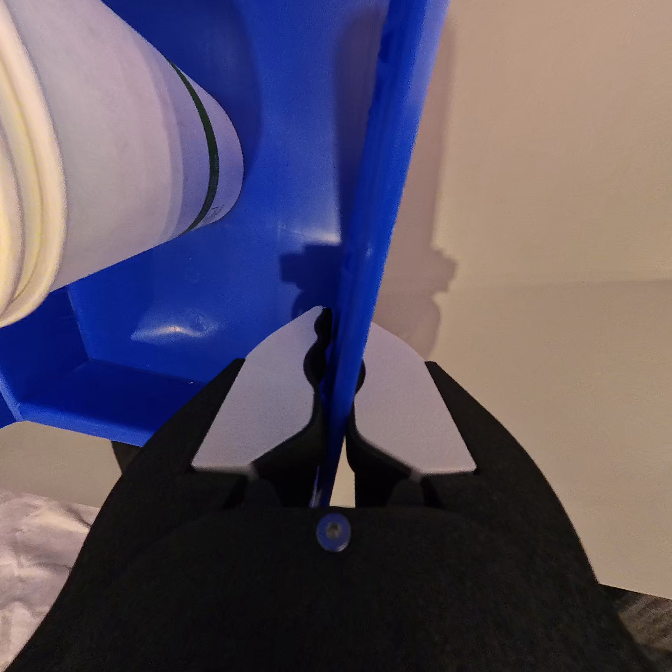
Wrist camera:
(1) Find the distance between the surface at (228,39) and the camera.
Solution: ~4.7 inches
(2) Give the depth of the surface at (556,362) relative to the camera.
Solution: ~6.8 inches
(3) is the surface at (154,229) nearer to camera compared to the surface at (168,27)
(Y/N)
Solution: Y
